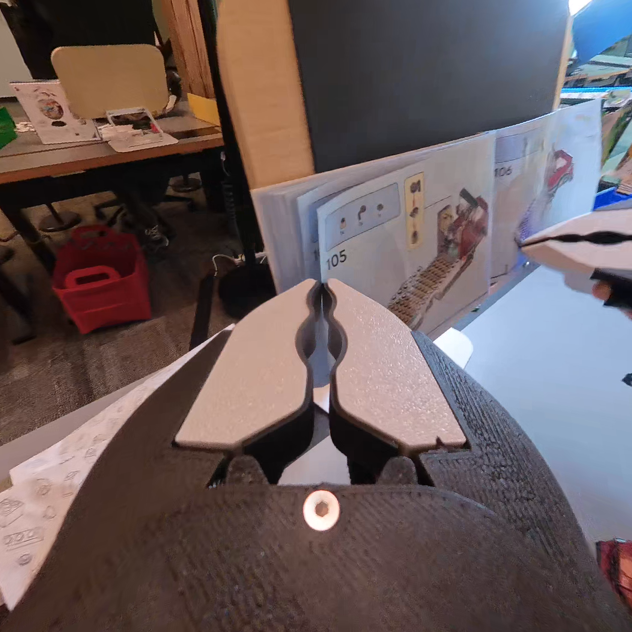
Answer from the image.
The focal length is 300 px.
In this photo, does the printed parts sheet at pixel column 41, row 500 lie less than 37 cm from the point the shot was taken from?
yes
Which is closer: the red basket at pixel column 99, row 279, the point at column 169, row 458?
The point at column 169, row 458 is closer.
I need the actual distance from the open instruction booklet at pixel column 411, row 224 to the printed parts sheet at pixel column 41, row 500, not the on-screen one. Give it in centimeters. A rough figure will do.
Estimated: 32 cm.
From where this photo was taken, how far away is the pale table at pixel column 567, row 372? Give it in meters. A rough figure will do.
0.40 m or so.
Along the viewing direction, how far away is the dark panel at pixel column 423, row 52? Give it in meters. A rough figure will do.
That's 0.16 m.
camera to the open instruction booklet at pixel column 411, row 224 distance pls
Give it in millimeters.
Approximately 175 mm.
